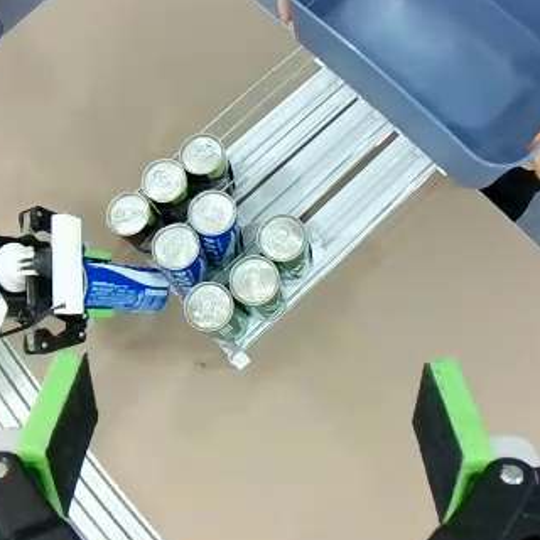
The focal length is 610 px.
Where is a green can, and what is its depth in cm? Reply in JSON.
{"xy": [255, 279], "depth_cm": 61.3}
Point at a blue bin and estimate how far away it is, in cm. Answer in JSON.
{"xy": [439, 22], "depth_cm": 61.7}
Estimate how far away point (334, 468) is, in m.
0.674
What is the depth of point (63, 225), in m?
0.452
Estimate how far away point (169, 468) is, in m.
0.699
